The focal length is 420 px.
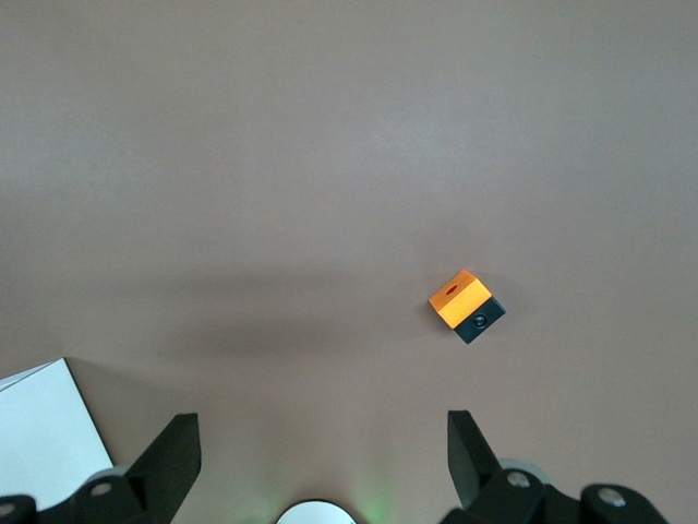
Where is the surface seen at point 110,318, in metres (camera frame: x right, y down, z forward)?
(-0.382, 0.086, 0.664)

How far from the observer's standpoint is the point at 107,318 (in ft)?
2.179

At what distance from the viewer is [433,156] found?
0.621 m

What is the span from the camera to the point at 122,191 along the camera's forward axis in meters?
0.632

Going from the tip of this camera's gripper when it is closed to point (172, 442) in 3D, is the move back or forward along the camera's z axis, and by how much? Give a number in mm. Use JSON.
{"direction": "back", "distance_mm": 34}

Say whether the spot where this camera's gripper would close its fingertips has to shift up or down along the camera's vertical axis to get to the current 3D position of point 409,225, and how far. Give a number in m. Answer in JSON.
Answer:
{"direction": "up", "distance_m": 0.117}

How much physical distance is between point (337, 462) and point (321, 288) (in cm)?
29.8

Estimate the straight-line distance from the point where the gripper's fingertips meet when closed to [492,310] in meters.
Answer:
0.463

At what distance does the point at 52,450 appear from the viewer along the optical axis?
1.929ft

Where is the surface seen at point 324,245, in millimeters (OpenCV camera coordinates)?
(-41, -28, 643)

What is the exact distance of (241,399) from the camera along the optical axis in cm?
68.5

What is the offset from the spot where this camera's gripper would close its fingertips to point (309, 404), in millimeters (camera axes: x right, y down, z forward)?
(-58, 169, 522)

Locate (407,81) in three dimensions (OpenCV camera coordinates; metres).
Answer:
(0.080, -0.262, 0.604)

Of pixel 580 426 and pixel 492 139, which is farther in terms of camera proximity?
pixel 580 426

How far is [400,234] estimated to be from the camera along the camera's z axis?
2.098 feet

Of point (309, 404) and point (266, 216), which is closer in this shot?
point (266, 216)

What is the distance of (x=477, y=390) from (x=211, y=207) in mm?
507

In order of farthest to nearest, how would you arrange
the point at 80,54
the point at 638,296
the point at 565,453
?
the point at 565,453 → the point at 638,296 → the point at 80,54

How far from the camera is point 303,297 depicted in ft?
2.155

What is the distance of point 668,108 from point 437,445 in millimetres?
621

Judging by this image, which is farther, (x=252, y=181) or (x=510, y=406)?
(x=510, y=406)

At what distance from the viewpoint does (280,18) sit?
59.1 cm

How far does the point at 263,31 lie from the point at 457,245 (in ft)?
1.372

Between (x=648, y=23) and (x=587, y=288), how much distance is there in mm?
384

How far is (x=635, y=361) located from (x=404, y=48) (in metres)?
0.603

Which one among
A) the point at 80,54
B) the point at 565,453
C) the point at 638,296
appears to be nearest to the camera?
the point at 80,54

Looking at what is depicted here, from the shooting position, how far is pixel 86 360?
2.217 feet
